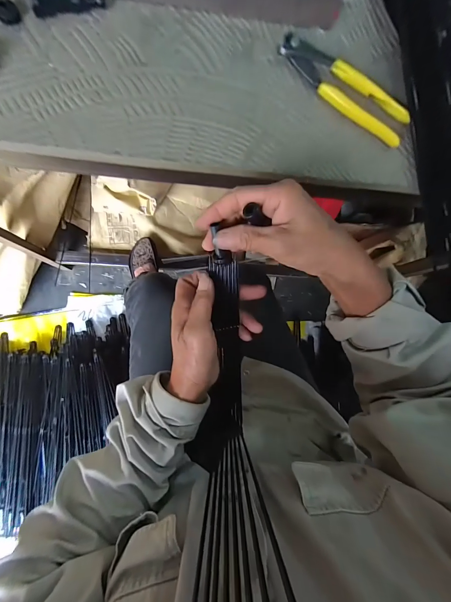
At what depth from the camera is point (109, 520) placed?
0.251 m

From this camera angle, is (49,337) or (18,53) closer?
(18,53)

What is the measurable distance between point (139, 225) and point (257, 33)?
2.326ft

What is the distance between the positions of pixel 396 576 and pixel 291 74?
42.9 centimetres

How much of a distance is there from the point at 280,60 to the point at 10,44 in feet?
0.883

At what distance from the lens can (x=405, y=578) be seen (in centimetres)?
15.2

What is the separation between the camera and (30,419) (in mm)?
887

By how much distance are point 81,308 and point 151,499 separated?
2.879ft

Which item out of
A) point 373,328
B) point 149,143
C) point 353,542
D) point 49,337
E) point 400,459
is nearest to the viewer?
point 353,542

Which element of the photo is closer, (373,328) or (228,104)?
(373,328)

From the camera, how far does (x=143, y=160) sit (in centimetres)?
27.8

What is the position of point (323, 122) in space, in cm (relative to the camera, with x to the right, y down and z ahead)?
(10.7, -19.4, 30.9)

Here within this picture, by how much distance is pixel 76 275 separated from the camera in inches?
40.76

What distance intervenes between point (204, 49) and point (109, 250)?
0.740m

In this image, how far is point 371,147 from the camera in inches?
12.45

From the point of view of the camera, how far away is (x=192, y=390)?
10.31 inches

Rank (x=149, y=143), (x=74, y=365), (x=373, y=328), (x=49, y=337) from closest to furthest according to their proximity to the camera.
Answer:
(x=373, y=328), (x=149, y=143), (x=74, y=365), (x=49, y=337)

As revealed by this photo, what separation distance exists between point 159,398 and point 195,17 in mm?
394

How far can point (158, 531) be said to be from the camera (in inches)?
7.87

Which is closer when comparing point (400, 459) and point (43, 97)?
point (400, 459)

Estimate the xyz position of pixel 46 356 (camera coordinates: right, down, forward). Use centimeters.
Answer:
(-59.1, 18.3, 93.1)

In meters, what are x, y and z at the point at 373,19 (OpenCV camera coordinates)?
(0.176, -0.335, 0.337)

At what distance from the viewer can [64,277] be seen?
1020 mm
